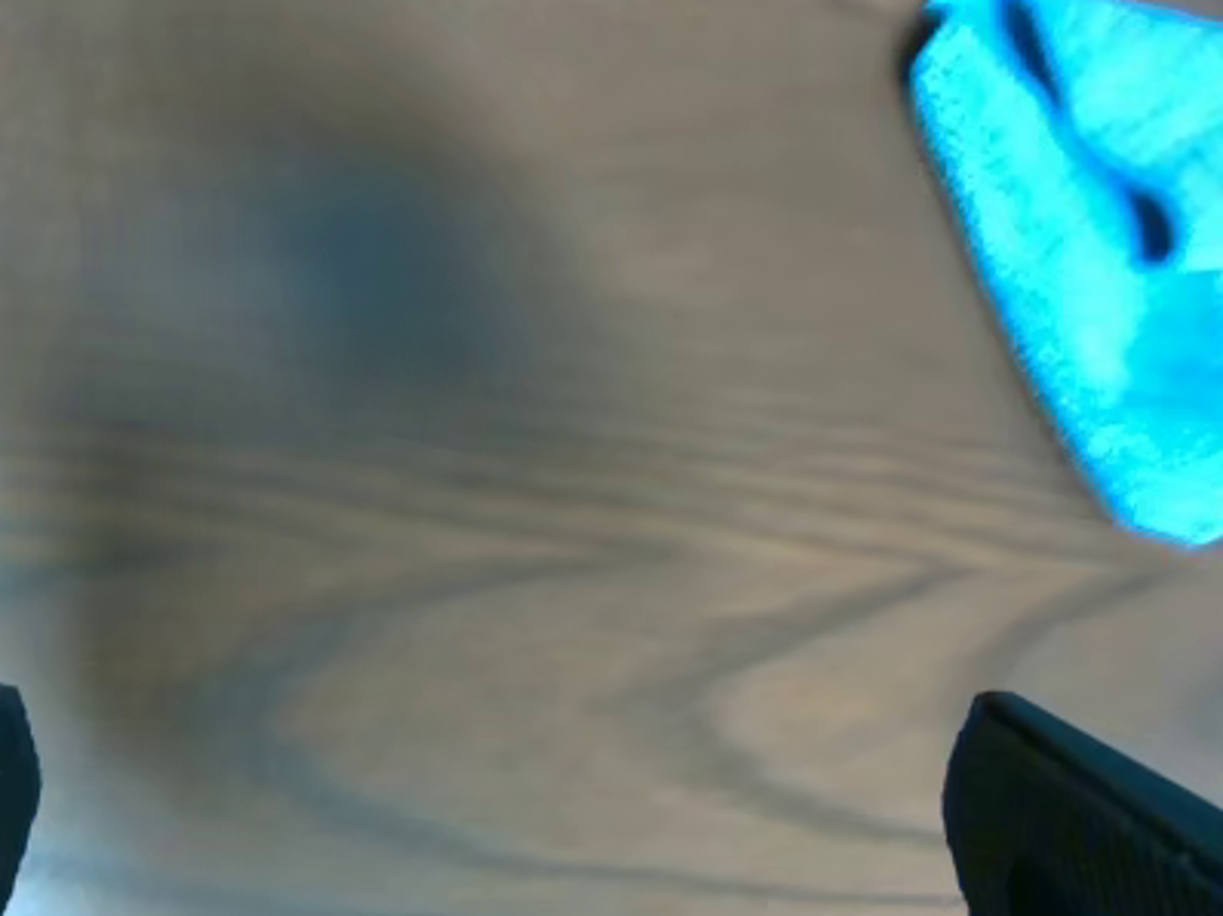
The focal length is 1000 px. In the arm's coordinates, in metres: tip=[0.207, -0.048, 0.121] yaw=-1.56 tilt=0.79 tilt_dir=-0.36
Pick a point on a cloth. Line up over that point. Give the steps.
Cloth: at (1199, 167)
Going straight down, the gripper lands at: (259, 691)
Gap right in the picture: about 0.317 m
Gap up in the picture: about 0.180 m
Picture right, in the arm's axes = (cos(yaw), sin(yaw)) = (cos(-1.56), sin(-1.56)) = (0.011, -1.000)
Picture up, in the arm's axes = (-sin(yaw), cos(yaw)) = (1.000, 0.011)
Move = gap right * picture right + gap up * picture up = 0.317 * (0.011, -1.000) + 0.180 * (1.000, 0.011) = (0.183, -0.315) m
Target = tip + move = (0.207, -0.048) + (0.183, -0.315) = (0.390, -0.363) m
Distance to move = sqrt(0.183^2 + (-0.315)^2) = 0.364 m
Already lined up (within 0.02 m)? 0.364 >= 0.02, so no
